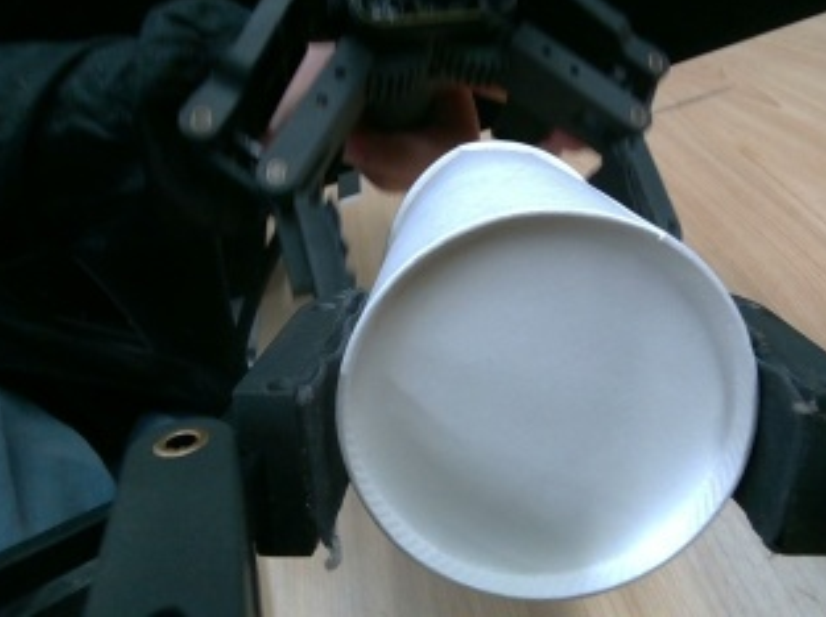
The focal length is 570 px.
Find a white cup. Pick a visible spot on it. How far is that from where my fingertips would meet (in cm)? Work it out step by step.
Where the fingertips would meet: at (523, 344), depth ≈ 11.2 cm
White cup: at (547, 388), depth ≈ 7.9 cm
Ahead = object depth − fingertip depth = 7.9 − 11.2 = -3.3 cm
Right of the fingertips ≈ 0.1 cm
Down from the fingertips ≈ 0.4 cm
Distance = √(ahead² + right² + down²) = √((-3.3)² + 0.1² + 0.4²) = 3.3 cm
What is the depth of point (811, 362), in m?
0.077
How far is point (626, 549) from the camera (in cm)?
8.1
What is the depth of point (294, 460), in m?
0.071
